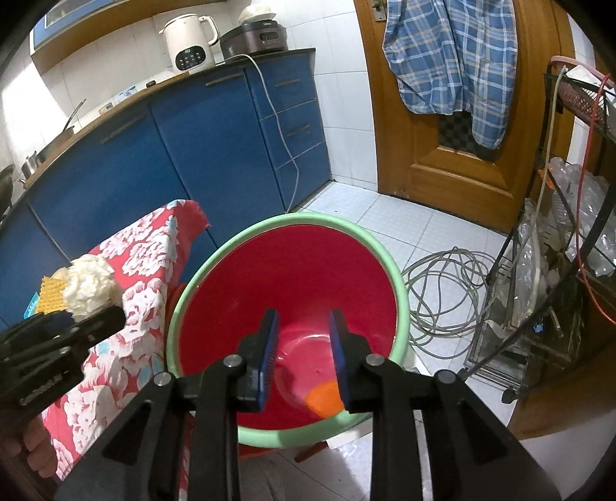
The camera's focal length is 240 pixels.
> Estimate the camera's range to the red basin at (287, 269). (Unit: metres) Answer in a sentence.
Measured from the camera, the red basin at (287, 269) is 0.334 metres away.
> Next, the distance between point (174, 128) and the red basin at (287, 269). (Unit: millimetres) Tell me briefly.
Straight-line distance, point (174, 128) to the red basin at (287, 269): 625 millimetres.
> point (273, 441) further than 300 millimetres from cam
no
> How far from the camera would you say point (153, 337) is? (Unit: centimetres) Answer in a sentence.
Point (153, 337) sits 19.0 centimetres from the camera.
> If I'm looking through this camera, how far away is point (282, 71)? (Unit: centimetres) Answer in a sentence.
Relative to the camera, point (282, 71) sits at a depth of 77.9 centimetres.
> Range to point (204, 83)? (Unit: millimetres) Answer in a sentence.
Point (204, 83) appears at a camera distance of 579 millimetres.
